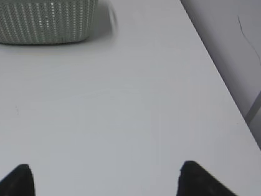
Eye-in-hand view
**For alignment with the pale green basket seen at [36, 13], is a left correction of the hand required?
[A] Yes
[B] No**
A

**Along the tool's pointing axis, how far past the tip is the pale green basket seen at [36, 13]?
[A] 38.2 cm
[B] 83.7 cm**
A

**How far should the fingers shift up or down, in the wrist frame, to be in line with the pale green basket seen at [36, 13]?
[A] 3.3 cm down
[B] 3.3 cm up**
B

